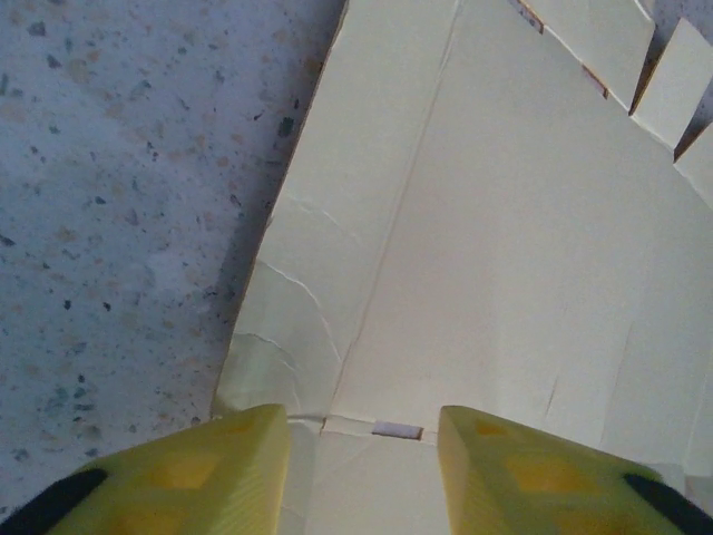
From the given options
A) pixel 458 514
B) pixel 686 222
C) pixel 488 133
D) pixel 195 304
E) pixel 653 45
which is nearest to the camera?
pixel 458 514

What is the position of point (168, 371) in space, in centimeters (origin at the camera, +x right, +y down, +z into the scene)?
(-4.3, 2.4, 9.9)

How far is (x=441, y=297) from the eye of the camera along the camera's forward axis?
0.140 metres

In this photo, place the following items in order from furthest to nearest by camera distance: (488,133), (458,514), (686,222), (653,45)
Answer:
(686,222)
(653,45)
(488,133)
(458,514)

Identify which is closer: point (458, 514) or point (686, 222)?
point (458, 514)

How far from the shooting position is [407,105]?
0.414 feet

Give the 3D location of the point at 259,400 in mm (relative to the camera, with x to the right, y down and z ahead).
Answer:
(-25, 34, 109)

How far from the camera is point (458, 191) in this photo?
13.9 cm

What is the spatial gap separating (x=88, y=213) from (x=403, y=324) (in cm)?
8.7

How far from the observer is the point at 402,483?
0.453ft

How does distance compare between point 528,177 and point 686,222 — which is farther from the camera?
point 686,222

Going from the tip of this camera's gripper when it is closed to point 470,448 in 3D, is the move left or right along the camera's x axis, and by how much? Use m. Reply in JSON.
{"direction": "right", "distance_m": 0.017}

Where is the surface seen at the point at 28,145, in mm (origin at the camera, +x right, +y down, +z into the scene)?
(-63, -23, 83)

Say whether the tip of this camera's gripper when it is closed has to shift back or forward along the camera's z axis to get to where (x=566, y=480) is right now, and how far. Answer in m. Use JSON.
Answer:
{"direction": "back", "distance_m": 0.026}

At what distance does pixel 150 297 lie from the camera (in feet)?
0.315

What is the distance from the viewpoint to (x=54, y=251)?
3.39 inches

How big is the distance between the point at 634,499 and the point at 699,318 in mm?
238

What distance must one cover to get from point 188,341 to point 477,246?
94mm

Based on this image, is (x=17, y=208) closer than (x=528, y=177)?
Yes

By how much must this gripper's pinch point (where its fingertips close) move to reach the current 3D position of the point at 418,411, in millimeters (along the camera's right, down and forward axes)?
(19, 12, 45)

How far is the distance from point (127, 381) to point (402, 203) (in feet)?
0.278

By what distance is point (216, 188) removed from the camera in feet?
0.332

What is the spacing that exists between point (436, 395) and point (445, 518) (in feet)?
0.153

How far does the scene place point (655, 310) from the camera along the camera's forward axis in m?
0.213

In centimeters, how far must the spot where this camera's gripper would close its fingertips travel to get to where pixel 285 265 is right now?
4.4

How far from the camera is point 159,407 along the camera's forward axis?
0.099 meters

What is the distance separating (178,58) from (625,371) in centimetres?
22.0
